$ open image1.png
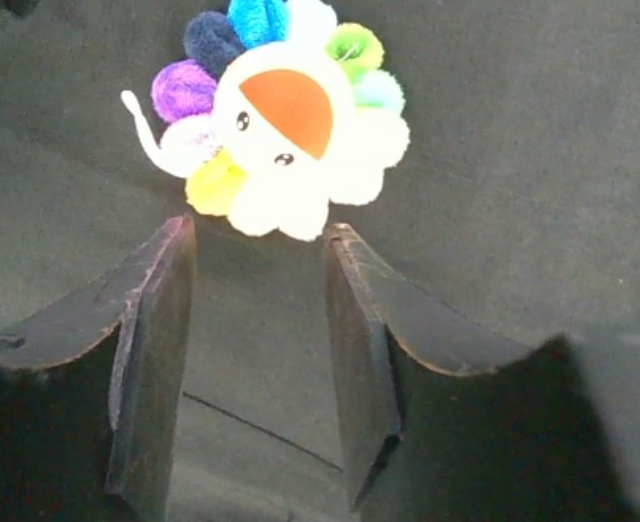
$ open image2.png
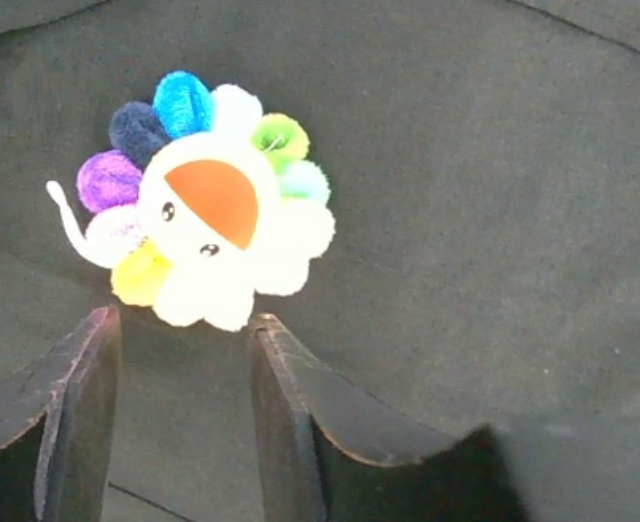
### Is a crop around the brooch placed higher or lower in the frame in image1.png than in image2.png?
higher

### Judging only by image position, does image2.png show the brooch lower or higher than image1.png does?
lower

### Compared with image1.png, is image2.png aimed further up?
yes

